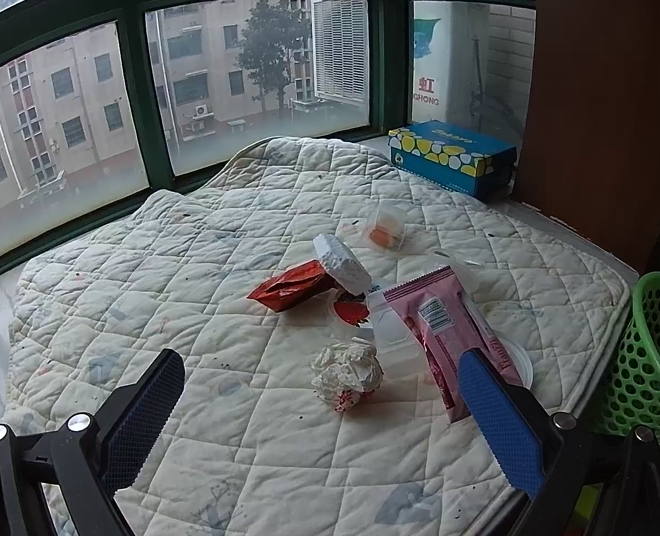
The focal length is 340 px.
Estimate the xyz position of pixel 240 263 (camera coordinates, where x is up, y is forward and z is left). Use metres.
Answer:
(0.006, 0.448, 0.122)

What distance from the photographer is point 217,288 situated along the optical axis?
0.411m

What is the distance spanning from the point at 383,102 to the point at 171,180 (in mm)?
588

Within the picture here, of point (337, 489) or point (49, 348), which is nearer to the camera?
point (337, 489)

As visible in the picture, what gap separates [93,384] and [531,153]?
73.0cm

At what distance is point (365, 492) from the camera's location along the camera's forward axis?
0.711 feet

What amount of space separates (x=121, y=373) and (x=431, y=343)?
12.37 inches

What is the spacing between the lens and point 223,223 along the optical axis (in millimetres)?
529

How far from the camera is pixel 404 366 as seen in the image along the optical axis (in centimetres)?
31.1

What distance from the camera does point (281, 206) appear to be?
56.9 centimetres

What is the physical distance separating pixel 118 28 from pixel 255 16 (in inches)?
11.70

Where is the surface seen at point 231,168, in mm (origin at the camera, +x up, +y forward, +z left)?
(207, 655, 202)

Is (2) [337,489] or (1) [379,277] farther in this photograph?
(1) [379,277]

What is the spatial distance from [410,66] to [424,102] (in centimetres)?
26.2

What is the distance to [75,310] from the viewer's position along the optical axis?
0.373 m

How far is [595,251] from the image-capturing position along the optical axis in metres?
0.439

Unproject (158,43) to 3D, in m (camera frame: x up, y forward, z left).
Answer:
(0.438, 0.485, 0.333)

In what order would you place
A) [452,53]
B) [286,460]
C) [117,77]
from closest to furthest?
[286,460], [117,77], [452,53]

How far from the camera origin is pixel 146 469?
0.222m

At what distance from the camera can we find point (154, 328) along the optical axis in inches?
13.97

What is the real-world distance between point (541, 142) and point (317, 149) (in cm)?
45.5

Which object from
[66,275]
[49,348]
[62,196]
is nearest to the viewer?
[49,348]

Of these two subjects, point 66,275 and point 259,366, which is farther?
point 66,275
